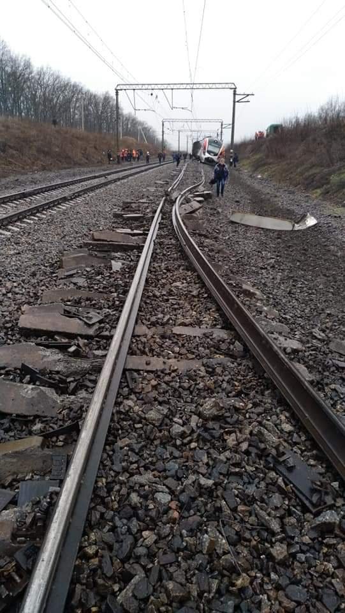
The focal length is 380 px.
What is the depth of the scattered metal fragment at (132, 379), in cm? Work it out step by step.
Endpoints: (128, 370), (133, 389)
Actual size ≈ 15.4 cm
Size in the image = √((133 - 128)² + (389 - 370)²) = 20 px
Distance = focal length × actual size / size in the image = 380 × 15.4 / 20 = 292.6 cm
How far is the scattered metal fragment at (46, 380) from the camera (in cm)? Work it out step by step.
Endpoints: (20, 368), (66, 391)
Actual size ≈ 39.8 cm
Size in the image = √((66 - 20)² + (391 - 368)²) = 51 px
Distance = focal length × actual size / size in the image = 380 × 39.8 / 51 = 296.5 cm
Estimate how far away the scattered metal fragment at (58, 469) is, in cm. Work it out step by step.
Endpoints: (60, 454), (57, 480)
Actual size ≈ 14.5 cm
Size in the image = √((60 - 57)² + (480 - 454)²) = 26 px
Distance = focal length × actual size / size in the image = 380 × 14.5 / 26 = 211.9 cm
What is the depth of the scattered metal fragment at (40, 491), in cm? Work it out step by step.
Endpoints: (17, 501), (58, 481)
Actual size ≈ 24.0 cm
Size in the image = √((58 - 17)² + (501 - 481)²) = 46 px
Distance = focal length × actual size / size in the image = 380 × 24.0 / 46 = 198.3 cm
